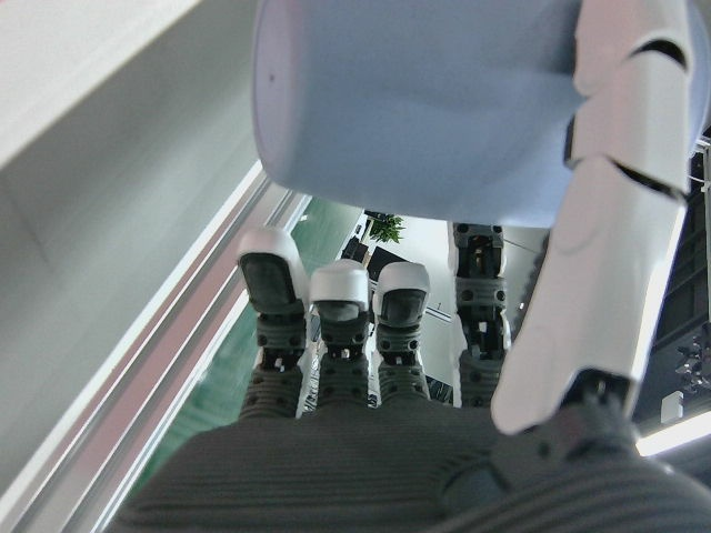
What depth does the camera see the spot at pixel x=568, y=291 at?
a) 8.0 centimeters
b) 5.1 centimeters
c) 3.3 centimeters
a)

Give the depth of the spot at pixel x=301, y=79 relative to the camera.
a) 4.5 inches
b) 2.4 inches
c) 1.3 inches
a)

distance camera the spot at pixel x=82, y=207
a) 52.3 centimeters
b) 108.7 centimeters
a)

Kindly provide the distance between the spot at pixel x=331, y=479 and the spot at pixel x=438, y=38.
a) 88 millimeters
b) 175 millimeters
a)

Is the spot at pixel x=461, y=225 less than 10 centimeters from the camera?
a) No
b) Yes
a)

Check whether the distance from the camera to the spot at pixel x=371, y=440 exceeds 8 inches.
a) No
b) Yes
a)

